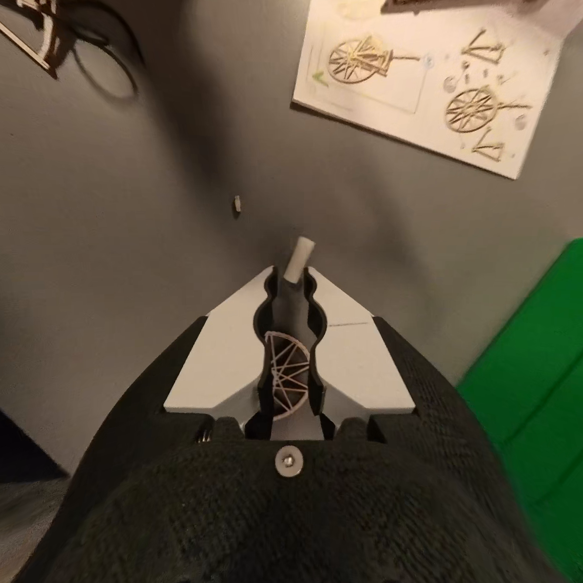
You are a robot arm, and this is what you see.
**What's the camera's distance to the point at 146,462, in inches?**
around 2.1 in

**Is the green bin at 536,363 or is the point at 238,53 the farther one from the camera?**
the green bin at 536,363

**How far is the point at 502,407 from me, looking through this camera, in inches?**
around 6.2 in

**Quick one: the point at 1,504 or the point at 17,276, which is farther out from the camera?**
the point at 1,504

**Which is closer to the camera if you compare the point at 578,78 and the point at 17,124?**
the point at 17,124

